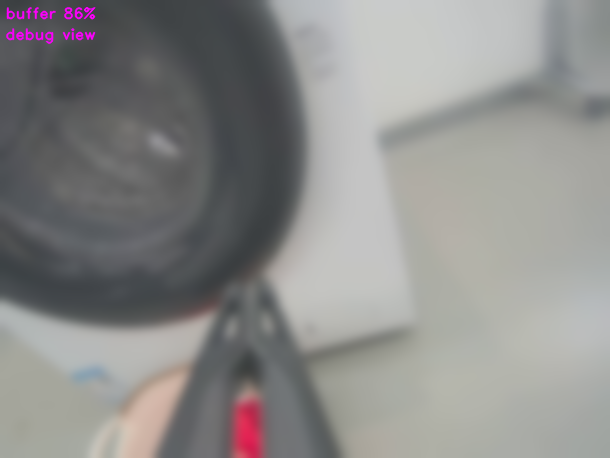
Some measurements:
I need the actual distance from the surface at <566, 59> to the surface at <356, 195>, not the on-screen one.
791 mm.
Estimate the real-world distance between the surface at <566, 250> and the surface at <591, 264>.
37 mm.
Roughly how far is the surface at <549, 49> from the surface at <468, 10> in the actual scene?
216 mm.
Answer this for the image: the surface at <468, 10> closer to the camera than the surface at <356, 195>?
No.
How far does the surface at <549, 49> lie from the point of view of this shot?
875 mm.
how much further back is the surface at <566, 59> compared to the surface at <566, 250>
327 mm.
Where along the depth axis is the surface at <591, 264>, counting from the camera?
541 mm.
